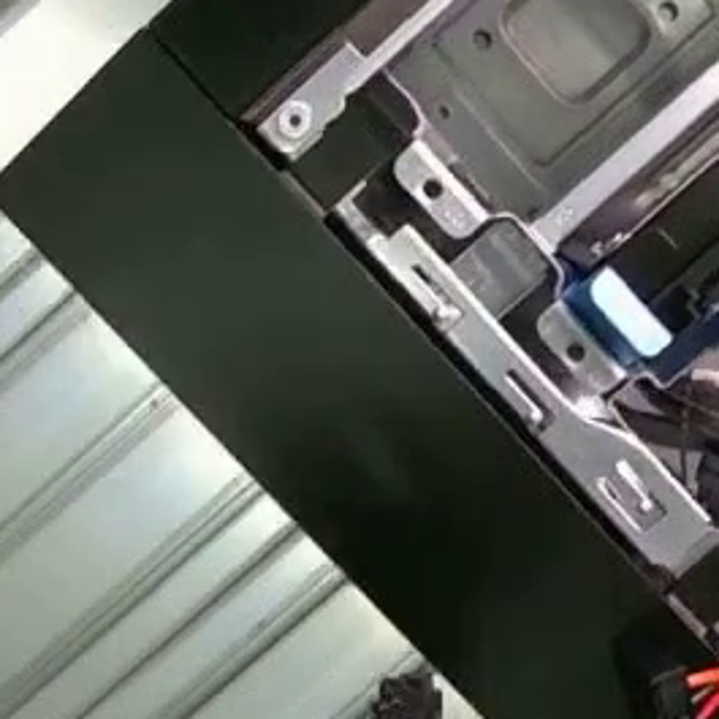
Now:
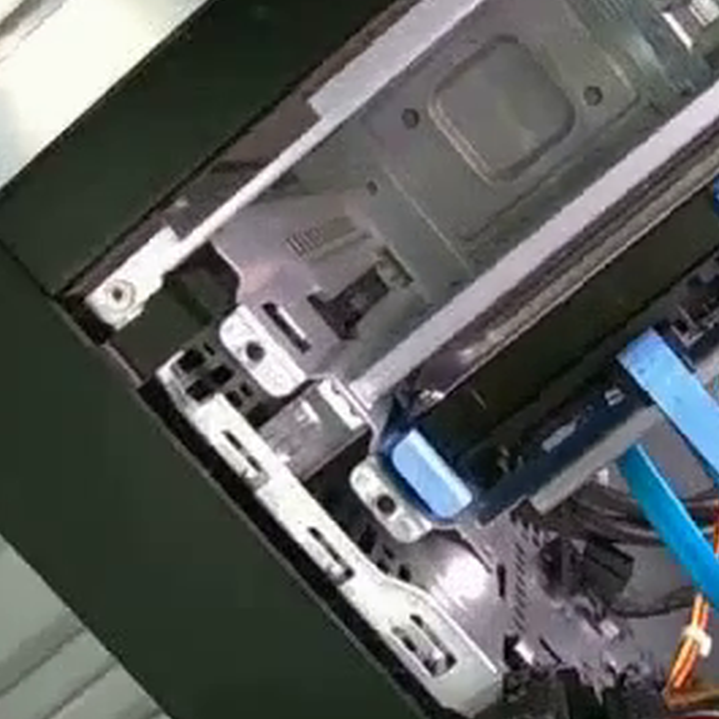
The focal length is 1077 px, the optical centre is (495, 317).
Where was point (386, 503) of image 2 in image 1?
[575, 351]
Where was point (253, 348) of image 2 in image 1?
[431, 186]
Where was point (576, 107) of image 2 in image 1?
[651, 24]
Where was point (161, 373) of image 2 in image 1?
[341, 205]
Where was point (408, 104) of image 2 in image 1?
[480, 24]
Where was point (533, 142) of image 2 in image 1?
[606, 63]
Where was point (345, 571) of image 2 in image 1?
[546, 415]
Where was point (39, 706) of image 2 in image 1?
[95, 687]
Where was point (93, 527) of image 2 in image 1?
[274, 376]
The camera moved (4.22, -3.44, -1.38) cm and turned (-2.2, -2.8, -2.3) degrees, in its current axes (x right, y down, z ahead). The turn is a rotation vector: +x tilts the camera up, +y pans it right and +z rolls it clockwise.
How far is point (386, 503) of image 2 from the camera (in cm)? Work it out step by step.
Match in image 1: (575, 351)
Lens distortion: small
Without the rotation = (575, 351) rotated by (2.2, 2.8, 2.3) degrees = (627, 314)
Disparity in x = 627 − 386 = 241 px
Pixels from centre = 627 − 495 = 132 px
Depth = (focal length × move right − pixels from centre × move ahead) / disparity = (1077 × 4.22 − 132 × (-1.38)) / 241 = (4544.94 − (-182.16)) / 241 = 4727.1 / 241 = 19.6 cm
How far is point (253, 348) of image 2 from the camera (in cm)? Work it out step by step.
Match in image 1: (431, 186)
Lens distortion: small
Without the rotation = (431, 186) rotated by (2.2, 2.8, 2.3) degrees = (490, 143)
Disparity in x = 490 − 253 = 237 px
Pixels from centre = 490 − 495 = -5 px
Depth = (focal length × move right − pixels from centre × move ahead) / disparity = (1077 × 4.22 − (-5) × (-1.38)) / 237 = (4544.94 − 6.9) / 237 = 4538.04 / 237 = 19.1 cm
